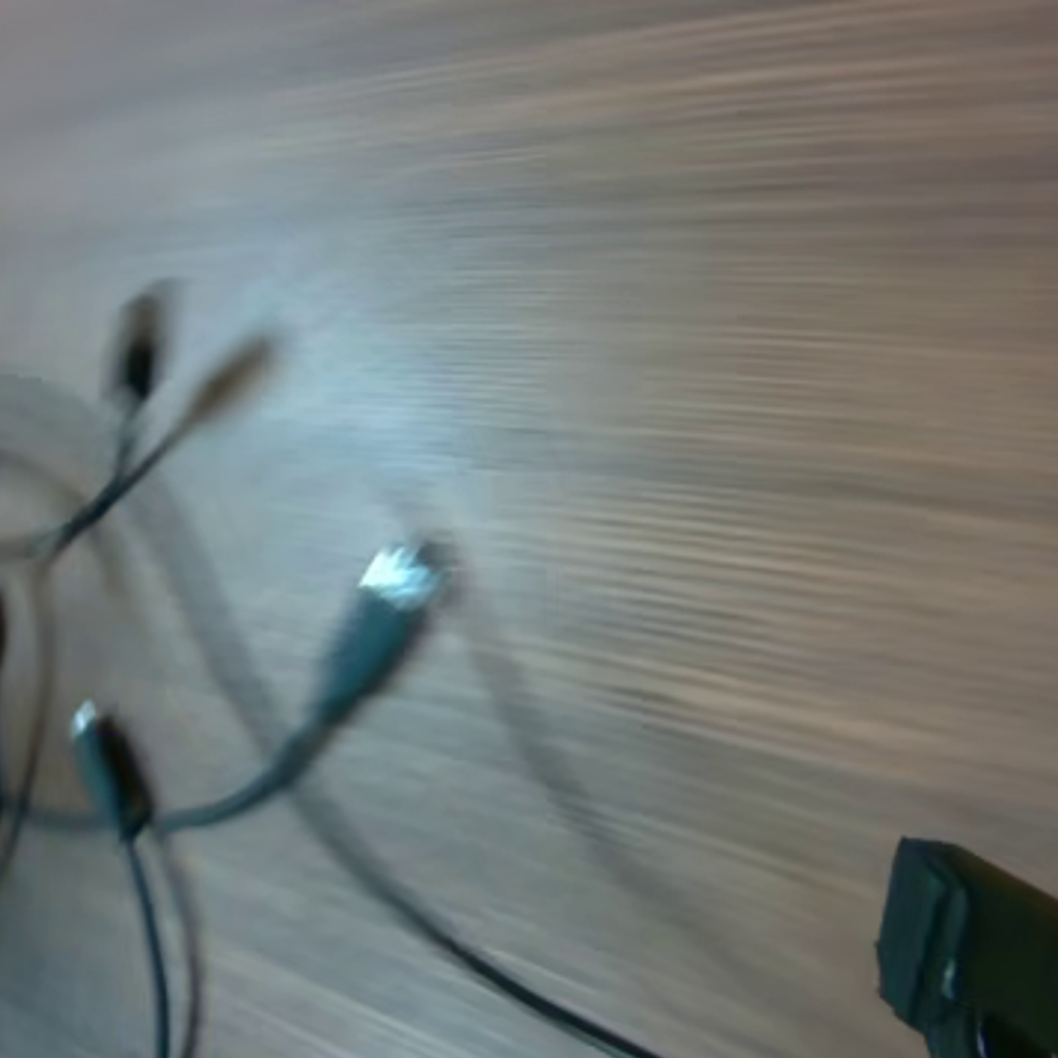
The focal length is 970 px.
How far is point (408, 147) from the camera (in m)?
0.243
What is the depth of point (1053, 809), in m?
0.166
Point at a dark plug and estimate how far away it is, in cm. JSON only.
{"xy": [105, 753], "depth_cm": 27.9}
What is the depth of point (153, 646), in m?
0.273
